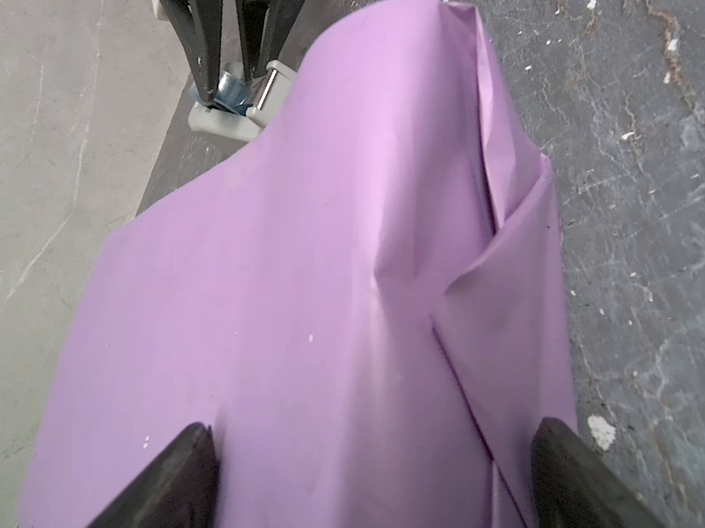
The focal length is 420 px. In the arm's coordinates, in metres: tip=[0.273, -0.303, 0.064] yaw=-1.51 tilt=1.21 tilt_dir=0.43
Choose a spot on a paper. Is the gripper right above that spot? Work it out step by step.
Paper: at (295, 280)
Spot straight below the gripper: (371, 456)
Gap right in the image: about 0.005 m (as if seen from straight overhead; perspective puts the point's pixel left of the landing spot)
Gap up in the image: about 0.029 m
Image right, in the arm's axes = (cos(yaw), sin(yaw)) = (cos(-1.51), sin(-1.51)) = (0.061, -0.998)
Image up, in the arm's axes = (-sin(yaw), cos(yaw)) = (0.998, 0.061)
Move = gap right * image right + gap up * image up = 0.005 * (0.061, -0.998) + 0.029 * (0.998, 0.061) = (0.029, -0.003) m
Goal = tip + move = (0.273, -0.303) + (0.029, -0.003) = (0.302, -0.306) m
Distance to move = sqrt(0.029^2 + (-0.003)^2) = 0.029 m
Lined up (within 0.02 m)? 0.029 >= 0.02, so no
